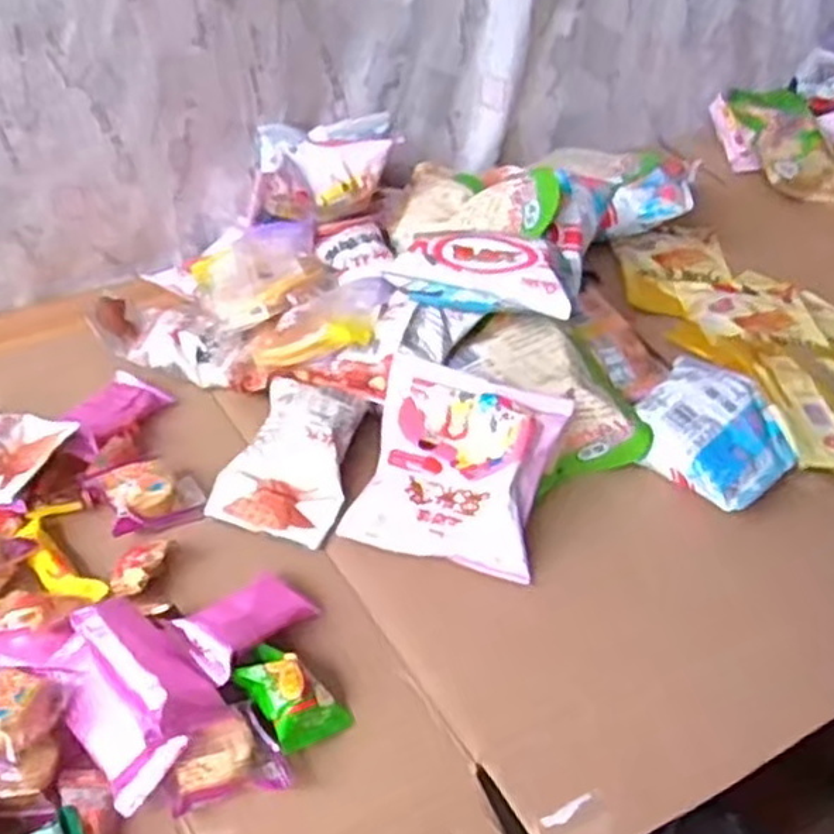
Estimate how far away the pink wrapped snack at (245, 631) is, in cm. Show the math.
Endpoints: (194, 660), (293, 586)
Physical size ~ 6.6 cm
Size in the image = sqrt((293 - 194)**2 + (660 - 586)**2) = 124 px
Focal length ~ 930 px
Distance = focal length * physical size / size in the image = 930 * 6.6 / 124 = 49.5 cm
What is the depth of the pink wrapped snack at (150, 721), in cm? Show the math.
Endpoints: (72, 616), (177, 762)
Physical size ~ 8.9 cm
Size in the image = sqrt((177 - 72)**2 + (762 - 616)**2) = 180 px
Distance = focal length * physical size / size in the image = 930 * 8.9 / 180 = 46.0 cm
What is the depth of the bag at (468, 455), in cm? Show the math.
Endpoints: (339, 522), (532, 579)
Physical size ~ 12.5 cm
Size in the image = sqrt((532 - 339)**2 + (579 - 522)**2) = 201 px
Distance = focal length * physical size / size in the image = 930 * 12.5 / 201 = 57.8 cm
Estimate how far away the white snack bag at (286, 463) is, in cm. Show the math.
Endpoints: (312, 385), (262, 534)
Physical size ~ 10.1 cm
Size in the image = sqrt((312 - 262)**2 + (534 - 385)**2) = 157 px
Distance = focal length * physical size / size in the image = 930 * 10.1 / 157 = 59.8 cm
